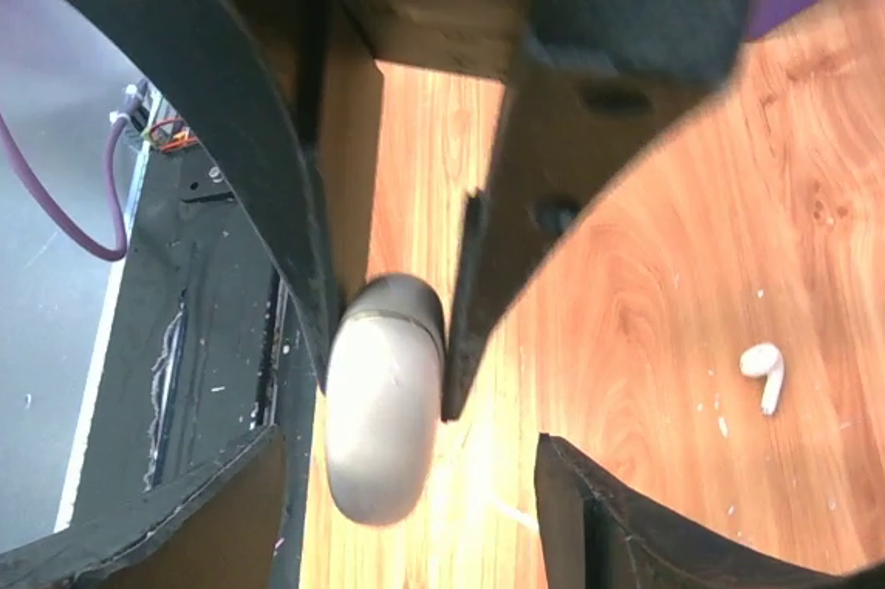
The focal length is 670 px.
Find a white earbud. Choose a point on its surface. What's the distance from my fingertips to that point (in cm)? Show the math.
Where the fingertips would meet: at (407, 447), depth ~ 14.9 cm
White earbud: at (761, 359), depth ~ 30.4 cm
Ahead = object depth - fingertip depth = 30.4 - 14.9 = 15.5 cm
Right of the fingertips ~ 15.7 cm
Down from the fingertips ~ -2.2 cm
Distance = sqrt(ahead**2 + right**2 + down**2) = sqrt(15.5**2 + 15.7**2 + (-2.2)**2) = 22.2 cm
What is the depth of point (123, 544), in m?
0.08
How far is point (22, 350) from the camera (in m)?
0.46
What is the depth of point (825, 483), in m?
0.29
